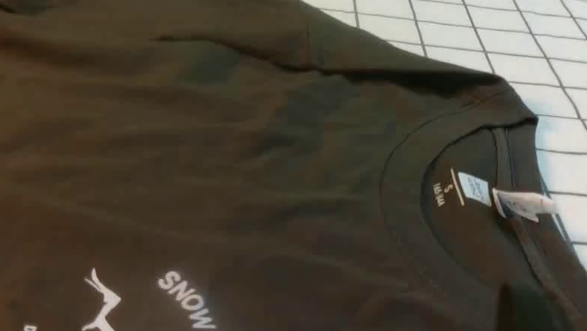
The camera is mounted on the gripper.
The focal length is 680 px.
The distance between the lens and pixel (21, 138) is 354 mm.
The distance between the lens and pixel (421, 136) is 389 mm.
The distance between the lens and pixel (452, 149) is 381 mm.
The distance between the lens and pixel (8, 287) is 280 mm.
The distance between the lens and pixel (345, 249) is 314 mm.
